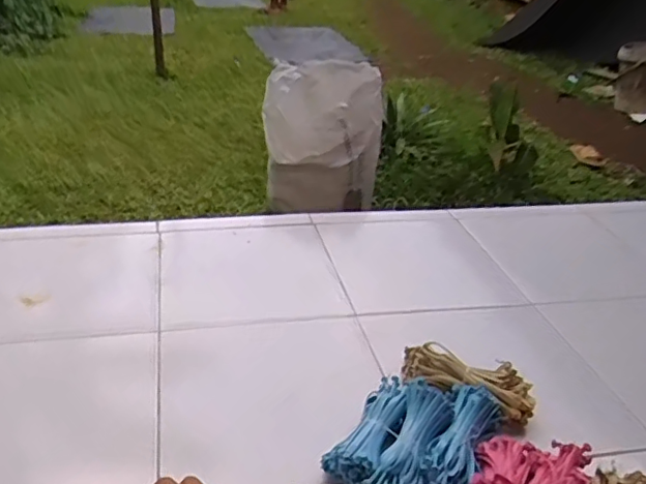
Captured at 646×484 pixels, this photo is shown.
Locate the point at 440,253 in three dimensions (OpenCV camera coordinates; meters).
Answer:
(0.305, 0.031, 1.591)

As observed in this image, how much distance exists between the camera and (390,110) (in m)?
2.326

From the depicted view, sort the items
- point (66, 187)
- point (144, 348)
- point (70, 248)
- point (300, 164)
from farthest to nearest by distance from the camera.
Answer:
point (66, 187), point (300, 164), point (70, 248), point (144, 348)

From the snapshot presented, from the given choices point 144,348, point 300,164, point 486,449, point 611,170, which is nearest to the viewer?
point 486,449

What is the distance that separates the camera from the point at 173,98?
2794 millimetres

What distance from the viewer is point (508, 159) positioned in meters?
2.155

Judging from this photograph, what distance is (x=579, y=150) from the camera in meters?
2.725

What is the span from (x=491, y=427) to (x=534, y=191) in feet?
4.471

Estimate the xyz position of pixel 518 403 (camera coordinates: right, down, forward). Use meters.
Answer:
(0.304, 0.253, 0.962)

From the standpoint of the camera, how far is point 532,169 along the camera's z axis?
2.247 metres

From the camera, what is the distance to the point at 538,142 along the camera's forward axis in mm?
2597

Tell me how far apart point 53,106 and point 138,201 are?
96.4cm

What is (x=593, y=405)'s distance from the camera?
1.249m

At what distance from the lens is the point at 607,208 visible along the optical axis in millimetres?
1576

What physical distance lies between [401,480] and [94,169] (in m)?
1.772

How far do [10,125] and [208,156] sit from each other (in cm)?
88.2

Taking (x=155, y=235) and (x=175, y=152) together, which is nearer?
(x=155, y=235)

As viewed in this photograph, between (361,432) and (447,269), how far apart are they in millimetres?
822

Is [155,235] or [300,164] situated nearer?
[155,235]

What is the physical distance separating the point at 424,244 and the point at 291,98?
585 millimetres

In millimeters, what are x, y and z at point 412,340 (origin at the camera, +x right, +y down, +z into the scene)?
(195, 216, 1329)

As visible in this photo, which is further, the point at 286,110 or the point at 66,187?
the point at 66,187

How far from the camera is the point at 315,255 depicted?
1410mm
